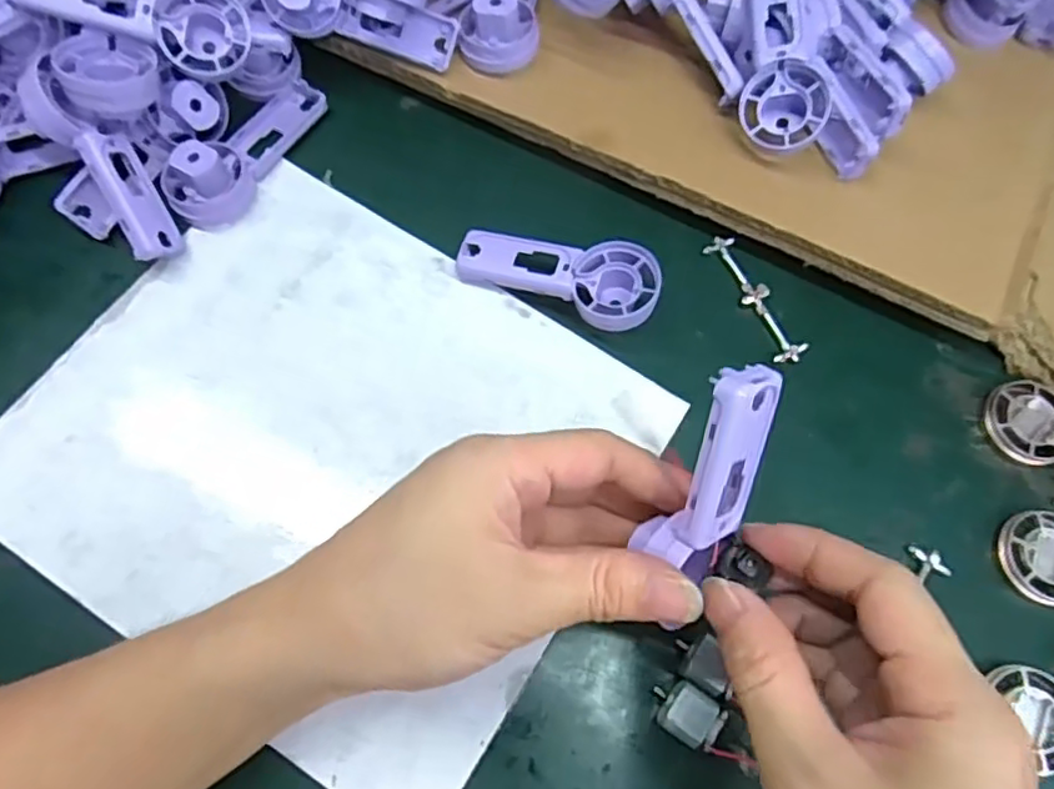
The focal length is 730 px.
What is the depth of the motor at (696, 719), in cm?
28.1
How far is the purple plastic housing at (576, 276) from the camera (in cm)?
34.0
